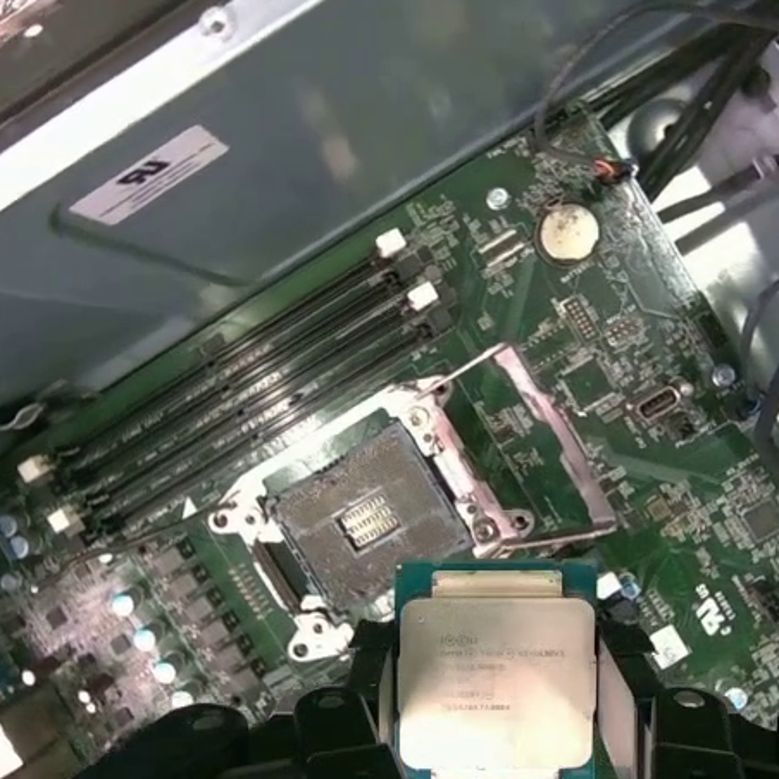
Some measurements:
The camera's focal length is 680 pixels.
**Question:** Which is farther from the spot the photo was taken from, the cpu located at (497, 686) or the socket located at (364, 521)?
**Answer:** The socket, I'd say.

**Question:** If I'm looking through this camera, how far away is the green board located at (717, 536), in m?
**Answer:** Roughly 0.245 metres.

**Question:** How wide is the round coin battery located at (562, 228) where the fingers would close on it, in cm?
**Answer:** Around 2.3 centimetres, I'd say.

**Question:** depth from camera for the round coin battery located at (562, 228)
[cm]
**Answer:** 23.6 centimetres from the camera.

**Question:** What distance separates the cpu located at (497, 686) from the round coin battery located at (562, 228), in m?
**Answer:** They're about 0.153 metres apart.

